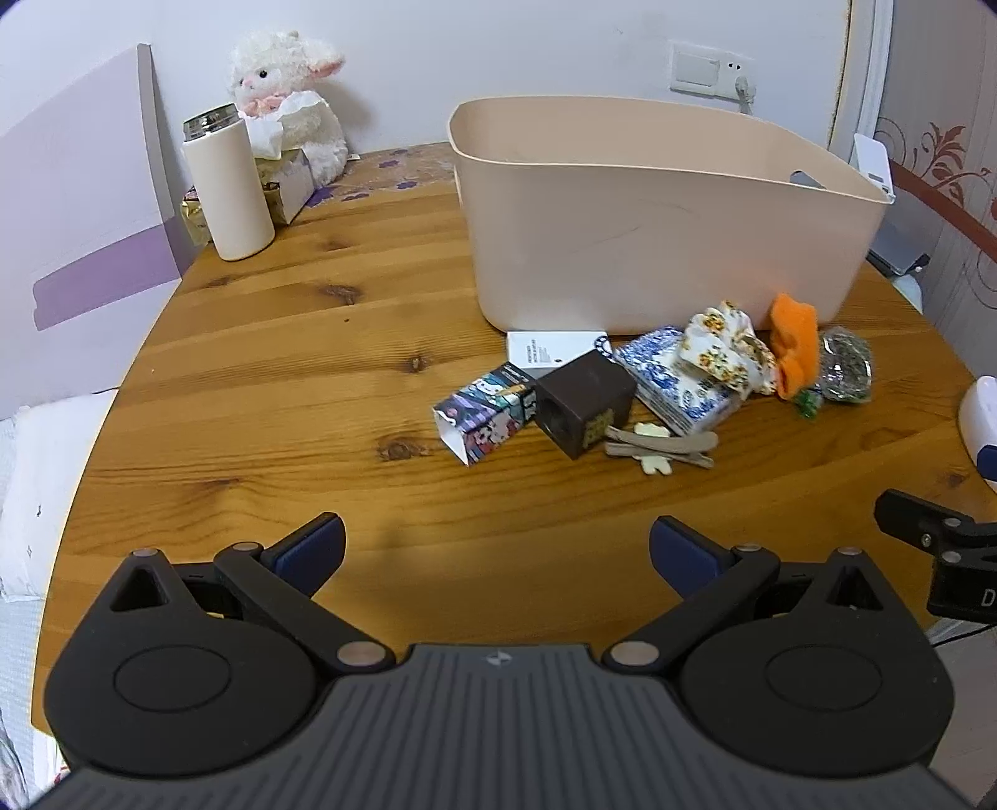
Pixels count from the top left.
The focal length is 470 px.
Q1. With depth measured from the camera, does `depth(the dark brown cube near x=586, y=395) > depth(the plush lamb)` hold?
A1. no

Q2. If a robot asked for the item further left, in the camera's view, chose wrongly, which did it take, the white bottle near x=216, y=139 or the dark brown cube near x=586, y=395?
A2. the dark brown cube

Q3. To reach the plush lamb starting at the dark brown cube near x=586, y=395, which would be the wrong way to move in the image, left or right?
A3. right

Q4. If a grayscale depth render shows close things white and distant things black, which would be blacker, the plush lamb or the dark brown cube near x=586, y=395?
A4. the plush lamb

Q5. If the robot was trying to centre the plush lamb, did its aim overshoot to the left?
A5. no

